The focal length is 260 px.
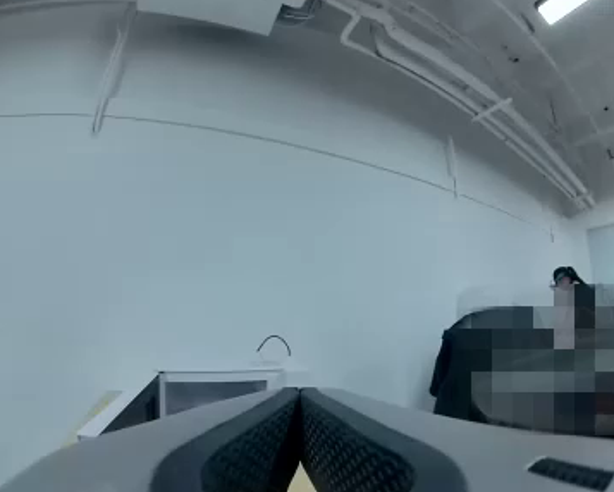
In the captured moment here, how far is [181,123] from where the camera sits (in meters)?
1.22

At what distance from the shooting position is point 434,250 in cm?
181.1

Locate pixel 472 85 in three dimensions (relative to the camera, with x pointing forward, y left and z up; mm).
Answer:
(1588, -1214, 1186)

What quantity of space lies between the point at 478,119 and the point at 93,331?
2964mm

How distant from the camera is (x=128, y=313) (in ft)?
3.11

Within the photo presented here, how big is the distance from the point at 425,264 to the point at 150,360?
5.726 feet

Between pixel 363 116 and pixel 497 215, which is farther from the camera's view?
pixel 497 215

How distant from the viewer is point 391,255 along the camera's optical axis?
1622mm

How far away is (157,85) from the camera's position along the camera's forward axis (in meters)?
1.21

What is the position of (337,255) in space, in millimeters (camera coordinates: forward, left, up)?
(1451, -174, -52)

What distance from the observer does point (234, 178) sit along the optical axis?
1.29 meters

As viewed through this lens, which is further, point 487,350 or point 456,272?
point 456,272

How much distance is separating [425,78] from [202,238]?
1.80 meters

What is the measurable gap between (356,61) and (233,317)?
2.14 meters

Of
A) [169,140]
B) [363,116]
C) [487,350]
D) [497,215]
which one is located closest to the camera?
[487,350]

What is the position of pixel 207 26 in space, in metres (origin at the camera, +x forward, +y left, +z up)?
(1.415, 0.652, 1.515)

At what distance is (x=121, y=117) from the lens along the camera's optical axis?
3.546ft

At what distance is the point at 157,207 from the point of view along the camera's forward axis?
1091mm

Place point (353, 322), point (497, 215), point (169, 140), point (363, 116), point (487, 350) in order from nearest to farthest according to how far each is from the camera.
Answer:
point (487, 350) < point (169, 140) < point (353, 322) < point (363, 116) < point (497, 215)

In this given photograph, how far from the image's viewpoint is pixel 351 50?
74.62 inches

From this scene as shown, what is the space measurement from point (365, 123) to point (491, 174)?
5.399ft

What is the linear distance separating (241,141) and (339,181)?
619mm

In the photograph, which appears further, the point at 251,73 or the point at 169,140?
the point at 251,73
